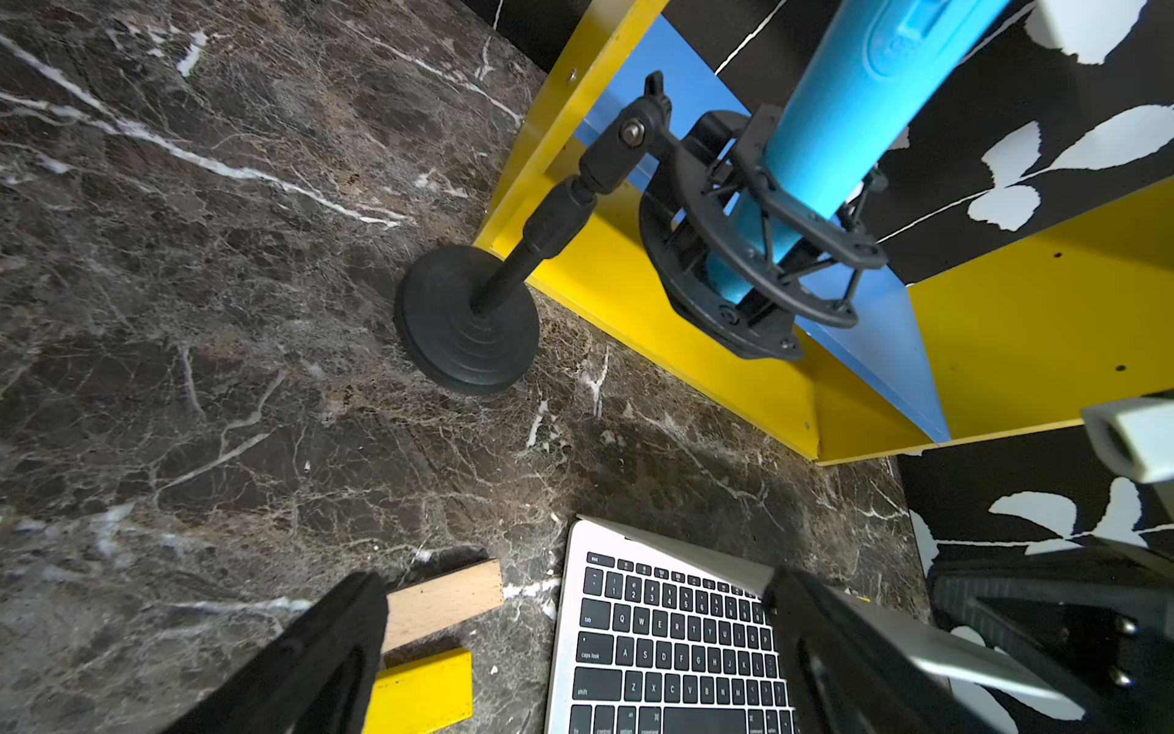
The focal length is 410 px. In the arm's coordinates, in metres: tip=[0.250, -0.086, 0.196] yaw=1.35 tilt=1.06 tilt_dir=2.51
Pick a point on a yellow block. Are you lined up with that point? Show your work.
Yellow block: pixel (422, 696)
Spot straight below the gripper: (386, 581)
Error right in the image ~ 0.025 m
Error up in the image ~ -0.050 m
Image right, in the arm's axes = (cos(yaw), sin(yaw)) = (cos(1.35), sin(1.35)) = (0.219, 0.976)
Image up, in the arm's axes = (-sin(yaw), cos(yaw)) = (-0.976, 0.219)
Move = error right * image right + error up * image up = 0.025 * (0.219, 0.976) + (-0.050) * (-0.976, 0.219) = (0.054, 0.013) m
Goal = tip + move = (0.250, -0.086) + (0.054, 0.013) = (0.304, -0.073) m
Length of the move = sqrt(0.054**2 + 0.013**2) = 0.056 m
Lined up (within 0.02 m)? 0.056 >= 0.02, so no
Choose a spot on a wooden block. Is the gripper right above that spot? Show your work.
Wooden block: pixel (425, 607)
Spot straight below the gripper: (386, 581)
Error right in the image ~ 0.020 m
Error up in the image ~ -0.012 m
Image right, in the arm's axes = (cos(yaw), sin(yaw)) = (cos(1.35), sin(1.35)) = (0.219, 0.976)
Image up, in the arm's axes = (-sin(yaw), cos(yaw)) = (-0.976, 0.219)
Move = error right * image right + error up * image up = 0.020 * (0.219, 0.976) + (-0.012) * (-0.976, 0.219) = (0.016, 0.017) m
Goal = tip + move = (0.250, -0.086) + (0.016, 0.017) = (0.266, -0.069) m
Length of the move = sqrt(0.016**2 + 0.017**2) = 0.023 m
Lined up (within 0.02 m)? 0.023 >= 0.02, so no
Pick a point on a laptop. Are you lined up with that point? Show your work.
Laptop: pixel (666, 661)
Spot straight below the gripper: (386, 581)
Error right in the image ~ 0.211 m
Error up in the image ~ -0.053 m
Image right, in the arm's axes = (cos(yaw), sin(yaw)) = (cos(1.35), sin(1.35)) = (0.219, 0.976)
Image up, in the arm's axes = (-sin(yaw), cos(yaw)) = (-0.976, 0.219)
Move = error right * image right + error up * image up = 0.211 * (0.219, 0.976) + (-0.053) * (-0.976, 0.219) = (0.098, 0.194) m
Goal = tip + move = (0.250, -0.086) + (0.098, 0.194) = (0.348, 0.108) m
Length of the move = sqrt(0.098**2 + 0.194**2) = 0.217 m
Lined up (within 0.02 m)? 0.217 >= 0.02, so no
